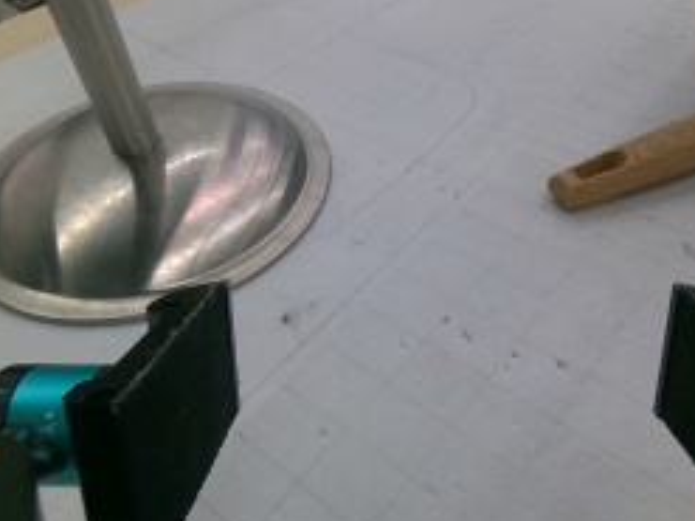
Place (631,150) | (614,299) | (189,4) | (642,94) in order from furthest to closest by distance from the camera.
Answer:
(189,4)
(642,94)
(631,150)
(614,299)

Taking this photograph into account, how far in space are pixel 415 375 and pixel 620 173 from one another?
11.7 cm

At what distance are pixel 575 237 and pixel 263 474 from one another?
13.9 cm

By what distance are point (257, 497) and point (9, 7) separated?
2016 mm

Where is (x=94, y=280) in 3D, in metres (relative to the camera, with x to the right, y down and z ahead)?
(-0.088, 0.007, 0.219)

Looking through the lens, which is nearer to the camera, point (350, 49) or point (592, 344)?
point (592, 344)

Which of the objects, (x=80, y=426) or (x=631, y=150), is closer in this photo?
(x=80, y=426)

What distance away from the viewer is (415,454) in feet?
0.554

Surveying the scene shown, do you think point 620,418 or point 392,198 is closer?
point 620,418

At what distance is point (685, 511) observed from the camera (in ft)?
0.497

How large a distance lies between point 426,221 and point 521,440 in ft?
0.315

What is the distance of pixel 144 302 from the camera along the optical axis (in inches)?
8.38

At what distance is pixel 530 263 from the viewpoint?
0.216 metres

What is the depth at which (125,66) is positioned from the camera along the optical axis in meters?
0.226

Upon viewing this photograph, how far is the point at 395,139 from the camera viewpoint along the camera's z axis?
0.274m

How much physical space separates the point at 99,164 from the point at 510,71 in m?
0.198

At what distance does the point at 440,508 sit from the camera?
0.517 ft

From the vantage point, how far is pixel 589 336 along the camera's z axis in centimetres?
19.2

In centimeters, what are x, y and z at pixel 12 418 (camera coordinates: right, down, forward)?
(-4.1, 2.0, 7.8)

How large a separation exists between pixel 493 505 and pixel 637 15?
304 mm

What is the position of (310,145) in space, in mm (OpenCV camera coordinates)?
(-15, -50, 270)

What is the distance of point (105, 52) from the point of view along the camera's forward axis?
0.218m

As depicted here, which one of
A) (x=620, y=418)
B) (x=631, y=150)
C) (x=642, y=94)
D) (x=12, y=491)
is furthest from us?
(x=642, y=94)
